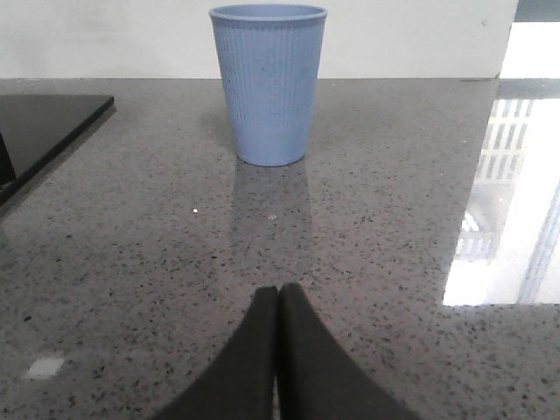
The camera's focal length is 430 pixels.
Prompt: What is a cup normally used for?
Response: A cup is normally used for holding drinks.

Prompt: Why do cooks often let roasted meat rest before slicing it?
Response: Resting helps the meat keep its juices when it is sliced.

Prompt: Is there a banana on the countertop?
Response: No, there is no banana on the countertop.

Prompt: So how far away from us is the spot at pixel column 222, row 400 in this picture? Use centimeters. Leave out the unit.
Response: 6.5

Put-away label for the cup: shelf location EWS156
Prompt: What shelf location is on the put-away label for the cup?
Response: The shelf location on the label is EWS156.

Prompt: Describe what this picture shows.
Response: A light-blue ribbed cup stands on a shiny speckled grey countertop, with a flat black object at the left edge, a bright reflection on the right and a dark pointed shape at the bottom.

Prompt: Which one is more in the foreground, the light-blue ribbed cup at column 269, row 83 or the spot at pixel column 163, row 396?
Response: spot at pixel column 163, row 396

